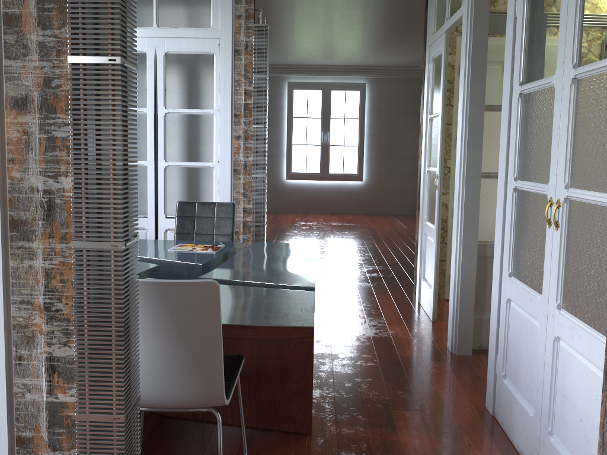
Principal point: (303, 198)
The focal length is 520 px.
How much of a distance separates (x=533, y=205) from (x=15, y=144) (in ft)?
6.39

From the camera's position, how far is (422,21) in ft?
22.4

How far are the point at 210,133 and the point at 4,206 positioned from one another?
3.48 metres

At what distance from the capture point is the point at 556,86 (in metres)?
2.01

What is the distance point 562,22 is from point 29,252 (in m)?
1.94

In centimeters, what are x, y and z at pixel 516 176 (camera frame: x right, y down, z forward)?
(98, -10, 242)

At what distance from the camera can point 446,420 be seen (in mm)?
2564

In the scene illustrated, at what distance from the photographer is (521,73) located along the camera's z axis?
2.38 metres

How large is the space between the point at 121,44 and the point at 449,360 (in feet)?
9.47

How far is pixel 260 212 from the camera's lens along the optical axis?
14.1 feet

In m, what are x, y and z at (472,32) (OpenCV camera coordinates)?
(1.04, -1.01, 3.22)

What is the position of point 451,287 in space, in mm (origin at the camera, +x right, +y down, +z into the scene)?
(973, 585, 3453)

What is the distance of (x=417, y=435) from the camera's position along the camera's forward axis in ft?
7.97

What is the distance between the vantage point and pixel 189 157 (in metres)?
4.65

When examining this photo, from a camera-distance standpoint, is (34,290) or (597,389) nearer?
(34,290)

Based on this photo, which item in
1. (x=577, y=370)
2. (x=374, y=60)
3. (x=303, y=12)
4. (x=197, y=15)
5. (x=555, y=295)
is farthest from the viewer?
(x=374, y=60)

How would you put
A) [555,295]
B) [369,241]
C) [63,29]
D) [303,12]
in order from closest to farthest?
[63,29], [555,295], [303,12], [369,241]

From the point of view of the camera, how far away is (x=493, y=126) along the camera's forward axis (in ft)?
11.1

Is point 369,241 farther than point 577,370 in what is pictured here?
Yes

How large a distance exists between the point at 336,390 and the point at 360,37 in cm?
613

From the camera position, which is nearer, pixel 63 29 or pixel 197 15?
pixel 63 29

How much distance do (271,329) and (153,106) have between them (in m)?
2.85

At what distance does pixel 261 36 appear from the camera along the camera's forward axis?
13.6 feet
